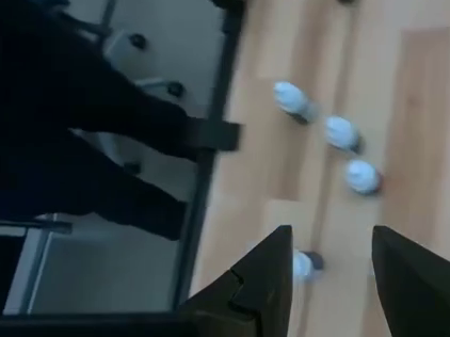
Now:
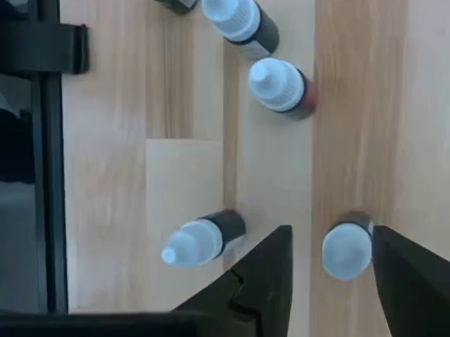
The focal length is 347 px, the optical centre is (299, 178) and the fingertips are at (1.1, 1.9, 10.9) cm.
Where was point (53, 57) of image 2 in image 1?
[214, 140]
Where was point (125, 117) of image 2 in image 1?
[253, 182]
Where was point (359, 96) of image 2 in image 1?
[413, 187]
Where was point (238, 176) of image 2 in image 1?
[323, 230]
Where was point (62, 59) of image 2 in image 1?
[220, 141]
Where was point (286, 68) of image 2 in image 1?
[369, 167]
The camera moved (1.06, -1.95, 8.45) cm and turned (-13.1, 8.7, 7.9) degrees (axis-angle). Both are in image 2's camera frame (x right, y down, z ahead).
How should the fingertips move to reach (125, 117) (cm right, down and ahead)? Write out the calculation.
Same point in image 1: (253, 182)
Lens distortion: small
Corrected for the turn = (253, 182) rotated by (13.1, -8.7, -7.9) degrees = (192, 111)
Disparity in x = 192 - 125 = 67 px
Pixels from centre = 192 - 299 = -107 px
Depth = (focal length · move right - pixels from centre · move ahead) / disparity = (347 · 1.06 - (-107) · 8.45) / 67 = (367.82 - (-904.15)) / 67 = 1271.97 / 67 = 19.0 cm
Right of the camera = (x - centre x) · depth / focal length = (125 - 299) · 19.0 / 347 = -9.5 cm
Down from the camera = (y - centre y) · depth / focal length = (117 - 178) · 19.0 / 347 = -3.3 cm
Offset = (right, down, depth) - fingertips = (-9.5, -3.3, 19.0) - (1.1, 1.9, 10.9) = (-10.6, -5.2, 8.1) cm
Between the fingers? no
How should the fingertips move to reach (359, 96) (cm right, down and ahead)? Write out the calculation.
Same point in image 1: (413, 187)
Lens distortion: small
Corrected for the turn = (413, 187) rotated by (13.1, -8.7, -7.9) degrees = (354, 96)
Disparity in x = 354 - 359 = -5 px, too small to triangulate
Depth by eye ≈ 15.0 cm
Right of the camera = (x - centre x) · depth / focal length = (359 - 299) · 15.0 / 347 = 2.6 cm
Down from the camera = (y - centre y) · depth / focal length = (96 - 178) · 15.0 / 347 = -3.5 cm
Offset = (right, down, depth) - fingertips = (2.6, -3.5, 15.0) - (1.1, 1.9, 10.9) = (1.5, -5.4, 4.1) cm
Between the fingers? no
